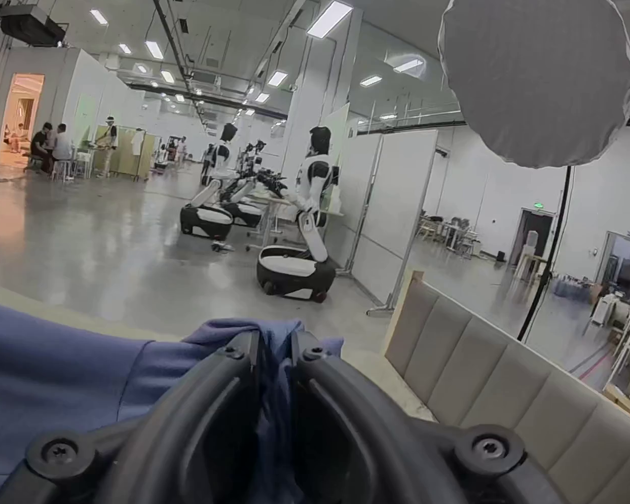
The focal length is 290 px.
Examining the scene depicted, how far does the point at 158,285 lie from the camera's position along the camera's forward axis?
2190mm

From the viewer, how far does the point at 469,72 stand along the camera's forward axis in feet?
3.019

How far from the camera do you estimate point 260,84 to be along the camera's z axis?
700.1 centimetres

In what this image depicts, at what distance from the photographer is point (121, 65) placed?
219.63 inches

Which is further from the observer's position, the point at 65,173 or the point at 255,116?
the point at 255,116

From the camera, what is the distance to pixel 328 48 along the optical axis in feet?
17.544

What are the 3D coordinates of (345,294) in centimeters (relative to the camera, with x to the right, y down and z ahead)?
(33.6, 46.4, 315.0)

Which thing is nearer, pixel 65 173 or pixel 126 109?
pixel 65 173

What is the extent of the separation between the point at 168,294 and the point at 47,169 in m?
5.532

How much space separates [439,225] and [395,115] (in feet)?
13.479

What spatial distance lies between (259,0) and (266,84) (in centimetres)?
231.0

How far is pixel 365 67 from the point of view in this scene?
270.08 inches

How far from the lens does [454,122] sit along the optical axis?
24.924ft

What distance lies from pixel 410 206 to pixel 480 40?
6.284 feet

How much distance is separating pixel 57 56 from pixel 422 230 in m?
12.351

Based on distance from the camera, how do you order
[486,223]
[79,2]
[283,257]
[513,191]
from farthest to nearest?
[486,223] > [513,191] > [79,2] > [283,257]

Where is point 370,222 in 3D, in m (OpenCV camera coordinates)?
(0.658, -0.331, 3.354)

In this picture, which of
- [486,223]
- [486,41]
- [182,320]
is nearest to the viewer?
[486,41]

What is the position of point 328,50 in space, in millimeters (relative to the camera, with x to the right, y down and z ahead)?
(433, -4414, 5361)

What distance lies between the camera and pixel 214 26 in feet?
18.749

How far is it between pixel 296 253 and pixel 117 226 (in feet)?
7.853

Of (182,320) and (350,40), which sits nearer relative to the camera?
(182,320)

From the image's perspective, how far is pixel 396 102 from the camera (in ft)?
26.934
